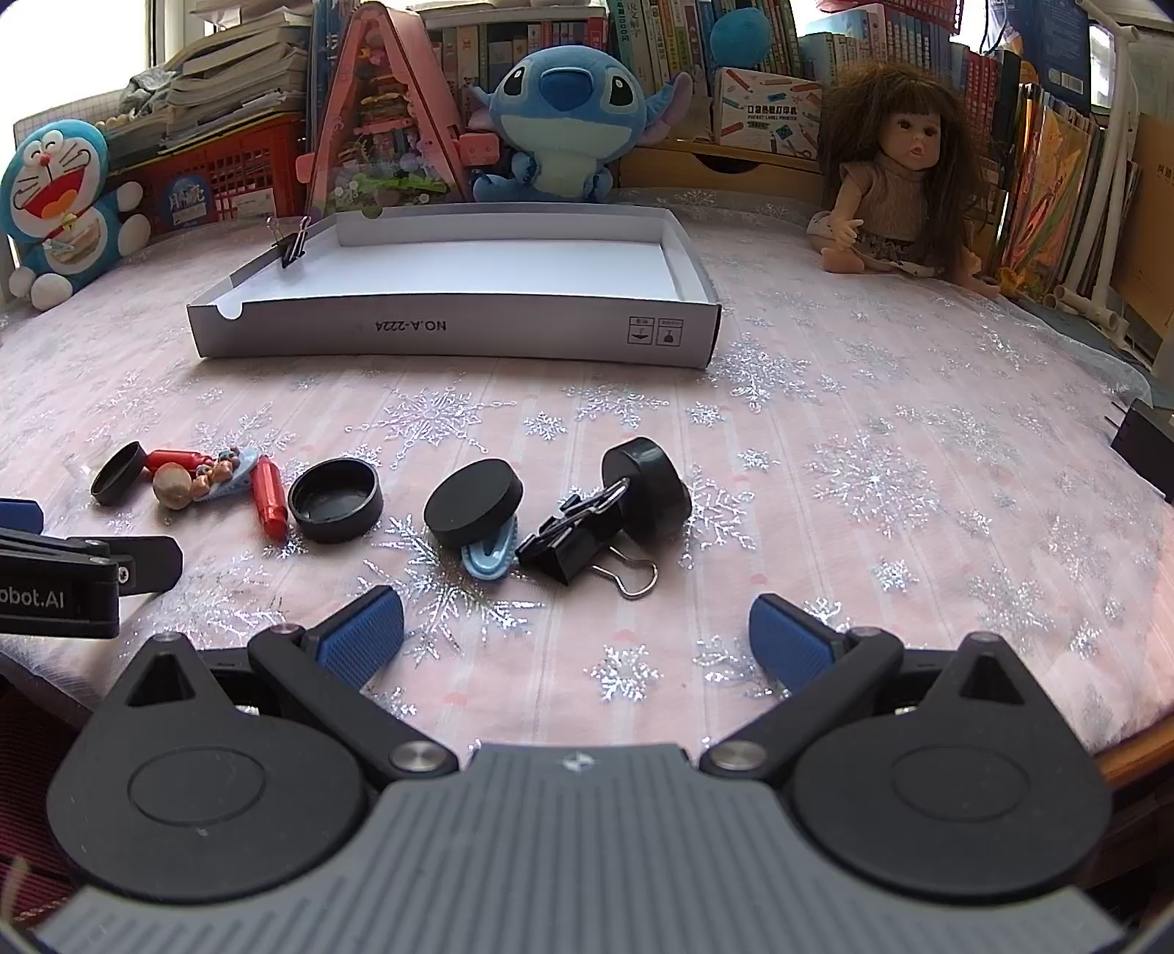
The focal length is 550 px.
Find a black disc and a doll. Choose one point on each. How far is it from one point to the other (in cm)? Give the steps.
Black disc: pixel (474, 503), depth ≈ 16.6 cm
Doll: pixel (899, 173), depth ≈ 42.0 cm
Gap in the image plane ≈ 46.5 cm
Depth gap = 42.0 - 16.6 = 25.4 cm
Distance = √(gap in the image plane² + depth gap²) = √(46.5² + 25.4²) = 53.0 cm
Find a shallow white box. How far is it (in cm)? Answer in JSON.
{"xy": [456, 340], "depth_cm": 26.4}
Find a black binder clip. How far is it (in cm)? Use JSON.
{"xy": [292, 248], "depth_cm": 35.8}
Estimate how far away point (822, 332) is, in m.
0.321
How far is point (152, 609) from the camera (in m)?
0.138
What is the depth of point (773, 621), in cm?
12.2
